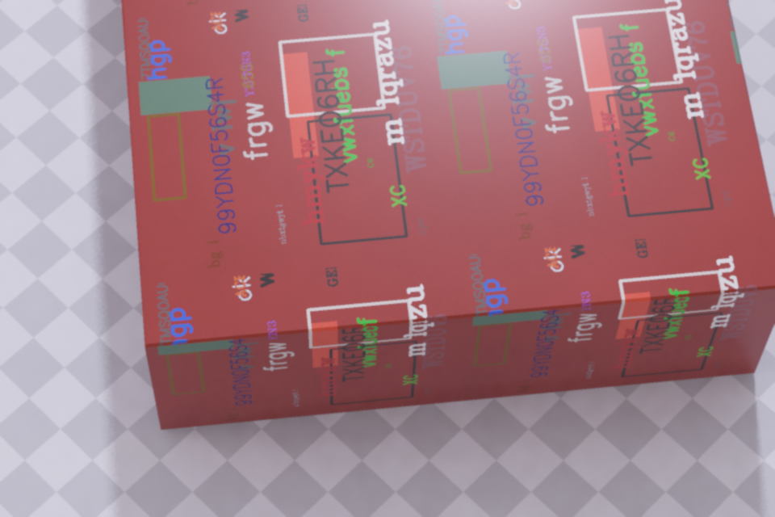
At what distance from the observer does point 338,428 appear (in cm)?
72.3

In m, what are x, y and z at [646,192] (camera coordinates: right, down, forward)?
(0.080, -0.020, 0.689)

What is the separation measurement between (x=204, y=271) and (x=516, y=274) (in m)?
0.095

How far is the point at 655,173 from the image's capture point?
0.692 metres

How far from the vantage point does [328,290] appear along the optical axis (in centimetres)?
67.1

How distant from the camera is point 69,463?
71.6cm

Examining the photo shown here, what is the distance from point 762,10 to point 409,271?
201 mm

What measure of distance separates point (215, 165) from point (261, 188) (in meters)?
0.017

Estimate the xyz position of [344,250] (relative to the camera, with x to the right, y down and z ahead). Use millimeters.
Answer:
(-13, -2, 678)

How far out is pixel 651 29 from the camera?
71.5 cm

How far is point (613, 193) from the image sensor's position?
0.688 metres

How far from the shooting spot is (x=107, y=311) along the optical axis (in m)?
0.740

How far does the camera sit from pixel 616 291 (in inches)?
26.50

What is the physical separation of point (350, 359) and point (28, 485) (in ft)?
0.377

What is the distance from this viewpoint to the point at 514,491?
2.343ft

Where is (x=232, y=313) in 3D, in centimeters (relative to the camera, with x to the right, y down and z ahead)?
(-4.7, 1.6, 66.8)

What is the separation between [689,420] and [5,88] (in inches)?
10.40

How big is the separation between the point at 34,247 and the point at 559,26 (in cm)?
19.2
